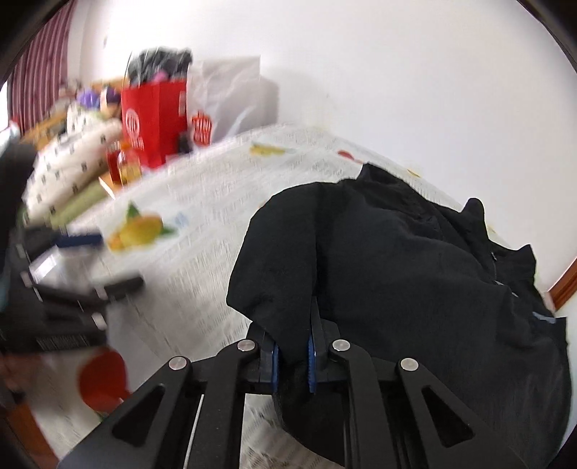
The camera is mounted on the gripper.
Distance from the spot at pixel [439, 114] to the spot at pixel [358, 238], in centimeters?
45.3 cm.
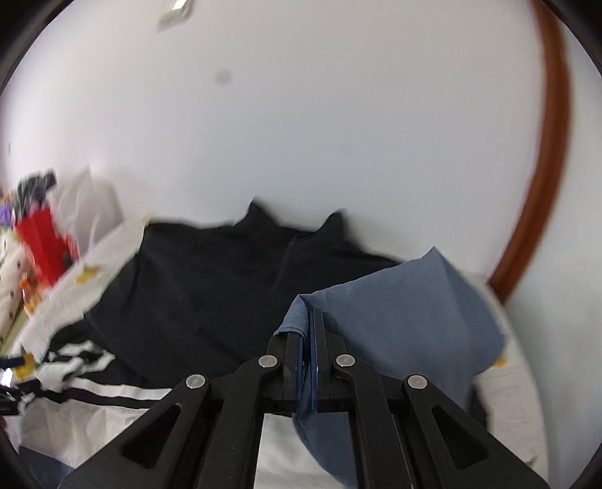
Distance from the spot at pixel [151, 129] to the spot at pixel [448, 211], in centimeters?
71.7 cm.
